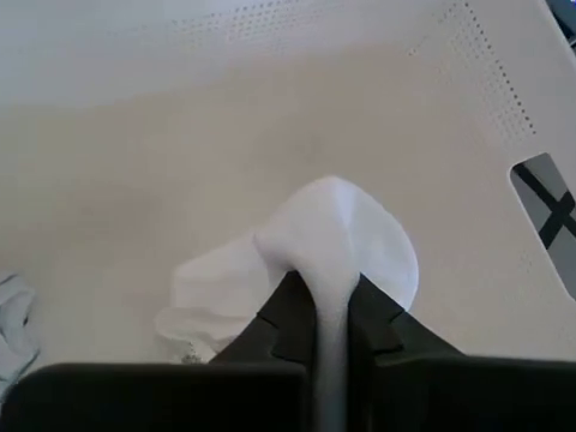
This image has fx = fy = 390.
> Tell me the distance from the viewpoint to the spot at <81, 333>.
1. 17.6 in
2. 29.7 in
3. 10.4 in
3. 10.4 in
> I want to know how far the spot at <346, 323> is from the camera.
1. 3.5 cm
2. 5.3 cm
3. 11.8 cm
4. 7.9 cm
4. 7.9 cm
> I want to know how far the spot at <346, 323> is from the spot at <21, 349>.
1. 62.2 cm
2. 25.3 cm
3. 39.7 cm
2. 25.3 cm
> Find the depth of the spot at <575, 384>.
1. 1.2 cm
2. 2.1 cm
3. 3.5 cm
3. 3.5 cm
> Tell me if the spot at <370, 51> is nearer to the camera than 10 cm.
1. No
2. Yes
1. No
